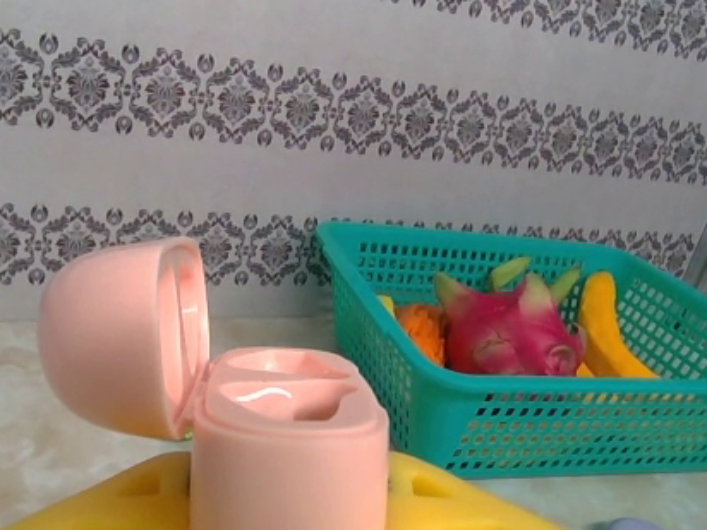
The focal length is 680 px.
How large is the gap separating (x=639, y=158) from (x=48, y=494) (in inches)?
26.87

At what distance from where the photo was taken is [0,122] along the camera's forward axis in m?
0.475

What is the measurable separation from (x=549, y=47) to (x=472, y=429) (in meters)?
0.398

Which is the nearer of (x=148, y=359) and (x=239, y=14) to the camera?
(x=148, y=359)

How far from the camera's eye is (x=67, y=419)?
44.7 cm

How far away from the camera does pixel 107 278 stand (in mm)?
71

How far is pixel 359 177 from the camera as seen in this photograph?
2.071 ft

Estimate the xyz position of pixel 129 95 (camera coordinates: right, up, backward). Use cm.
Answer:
(-17.5, 13.3, -50.8)

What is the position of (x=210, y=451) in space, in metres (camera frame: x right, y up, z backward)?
(-0.014, -0.018, -0.064)

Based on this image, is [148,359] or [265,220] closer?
[148,359]

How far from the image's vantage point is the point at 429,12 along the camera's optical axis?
594 millimetres

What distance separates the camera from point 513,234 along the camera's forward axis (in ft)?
2.447

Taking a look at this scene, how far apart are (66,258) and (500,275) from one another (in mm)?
398

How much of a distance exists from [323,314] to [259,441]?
0.619 metres

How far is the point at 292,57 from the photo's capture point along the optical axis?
0.555 metres

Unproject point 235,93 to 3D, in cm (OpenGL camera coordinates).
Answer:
(-9.7, 14.1, -54.6)

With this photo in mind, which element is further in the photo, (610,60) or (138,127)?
(610,60)

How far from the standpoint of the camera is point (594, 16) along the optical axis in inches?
26.47

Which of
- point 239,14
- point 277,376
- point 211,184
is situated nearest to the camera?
point 277,376

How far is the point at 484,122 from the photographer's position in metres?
0.669

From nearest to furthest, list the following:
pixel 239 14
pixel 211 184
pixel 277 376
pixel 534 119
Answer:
pixel 277 376
pixel 239 14
pixel 211 184
pixel 534 119

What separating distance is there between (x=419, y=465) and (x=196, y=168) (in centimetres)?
50.4

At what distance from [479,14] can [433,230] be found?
0.655 ft
